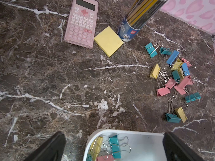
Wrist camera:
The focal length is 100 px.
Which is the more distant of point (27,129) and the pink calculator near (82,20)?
pink calculator near (82,20)

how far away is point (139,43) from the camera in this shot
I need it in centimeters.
39.9

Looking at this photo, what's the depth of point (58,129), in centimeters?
27.1

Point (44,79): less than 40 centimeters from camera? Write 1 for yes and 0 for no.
1

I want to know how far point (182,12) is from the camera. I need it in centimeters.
51.6

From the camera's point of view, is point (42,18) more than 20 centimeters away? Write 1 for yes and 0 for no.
1

